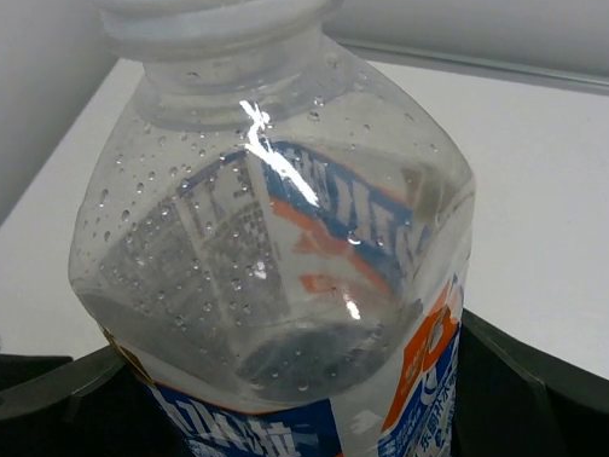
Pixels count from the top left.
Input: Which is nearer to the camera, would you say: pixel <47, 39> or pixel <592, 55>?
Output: pixel <592, 55>
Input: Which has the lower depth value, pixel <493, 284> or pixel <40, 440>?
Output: pixel <40, 440>
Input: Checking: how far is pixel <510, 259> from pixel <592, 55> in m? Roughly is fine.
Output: 0.29 m
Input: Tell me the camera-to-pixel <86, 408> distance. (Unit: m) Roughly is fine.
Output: 0.08 m
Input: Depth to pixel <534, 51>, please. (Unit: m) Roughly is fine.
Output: 0.59 m
